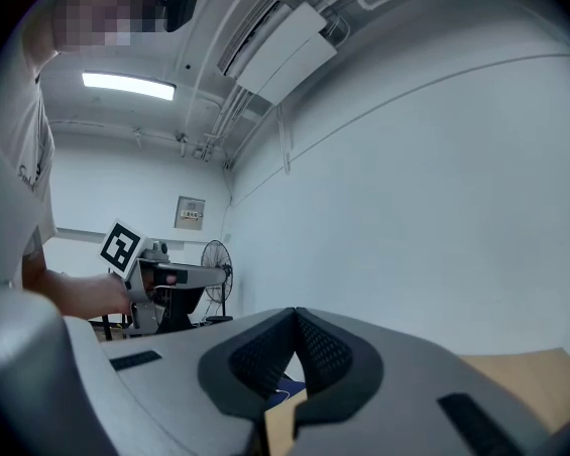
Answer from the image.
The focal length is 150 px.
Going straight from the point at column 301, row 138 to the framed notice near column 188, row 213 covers 84.1 inches.
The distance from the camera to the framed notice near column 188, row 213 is 92.6 inches.
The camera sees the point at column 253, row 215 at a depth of 74.4 inches.
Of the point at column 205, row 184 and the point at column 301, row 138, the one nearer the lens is the point at column 301, row 138.
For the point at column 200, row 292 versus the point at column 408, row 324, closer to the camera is the point at column 200, row 292.
